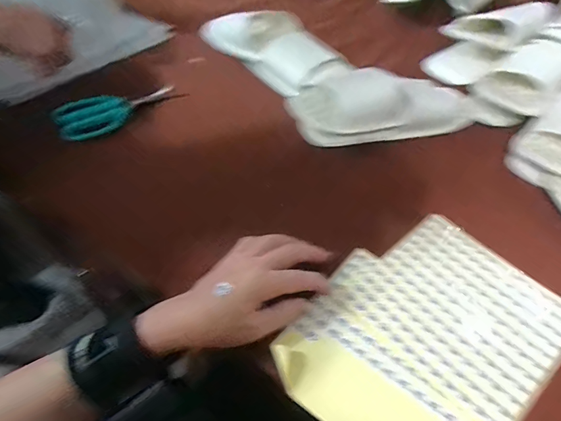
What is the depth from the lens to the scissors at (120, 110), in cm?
53.8
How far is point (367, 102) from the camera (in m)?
0.469
